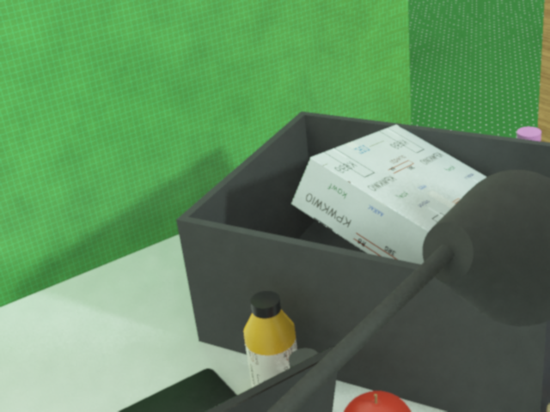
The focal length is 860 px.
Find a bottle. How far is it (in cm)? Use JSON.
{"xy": [268, 337], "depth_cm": 86.3}
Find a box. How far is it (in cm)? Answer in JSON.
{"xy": [384, 191], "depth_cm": 89.9}
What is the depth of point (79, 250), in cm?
122.6
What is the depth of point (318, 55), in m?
1.332
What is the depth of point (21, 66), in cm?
108.1
